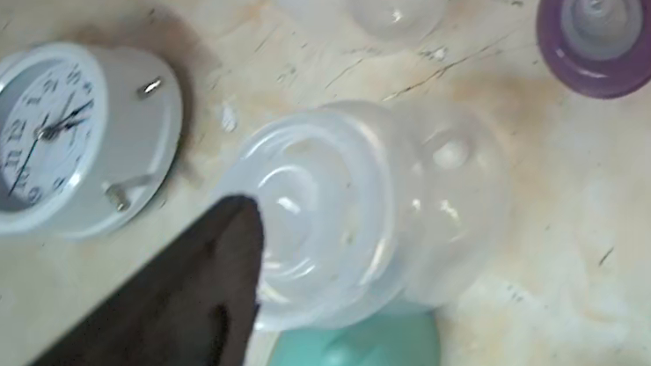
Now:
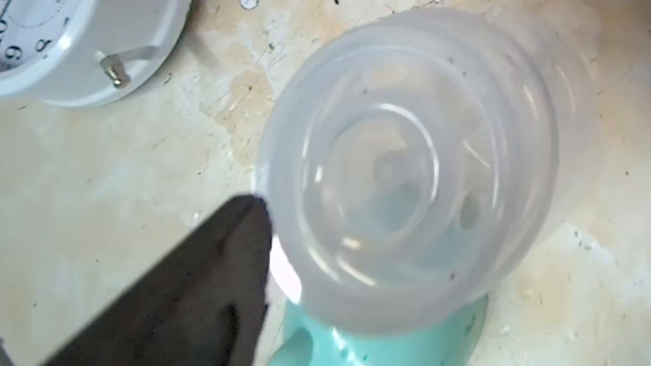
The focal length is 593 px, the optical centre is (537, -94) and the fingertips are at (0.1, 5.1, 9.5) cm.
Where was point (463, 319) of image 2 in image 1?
[408, 365]
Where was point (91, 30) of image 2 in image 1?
[97, 165]
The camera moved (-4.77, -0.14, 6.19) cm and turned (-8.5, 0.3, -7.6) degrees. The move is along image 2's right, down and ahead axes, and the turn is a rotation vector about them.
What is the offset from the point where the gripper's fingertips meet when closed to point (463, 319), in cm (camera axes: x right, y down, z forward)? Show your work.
Match in image 1: (408, 365)
Lens distortion: small
Corrected for the turn = (408, 365) rotated by (8.5, -0.3, 7.6) degrees = (368, 220)
Disparity in y = 220 − 319 = -99 px
Pixels from centre = 220 − (-94) = 314 px
Depth = (focal length × move down − pixels from centre × move ahead) / disparity = (593 × (-0.14) − 314 × 6.19) / (-99) = (-83.02 − 1943.66) / (-99) = -2026.68 / (-99) = 20.5 cm
Right of the camera ≈ -2.6 cm
Down from the camera ≈ 13.4 cm
Offset = (right, down, depth) − fingertips = (-2.6, 13.4, 20.5) − (0.1, 5.1, 9.5) = (-2.7, 8.3, 11.0) cm
Would the fingertips close on that exact spot? no
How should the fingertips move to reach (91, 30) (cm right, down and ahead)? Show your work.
Match in image 1: (97, 165)
Lens distortion: small, but non-square pixels can throw off triangulation
Depth ≈ 21.5 cm
Right of the camera ≈ -16.3 cm
Down from the camera ≈ 4.2 cm
Offset = (right, down, depth) − fingertips = (-16.3, 4.2, 21.5) − (0.1, 5.1, 9.5) = (-16.4, -0.9, 12.0) cm
Would the fingertips close on that exact spot? no
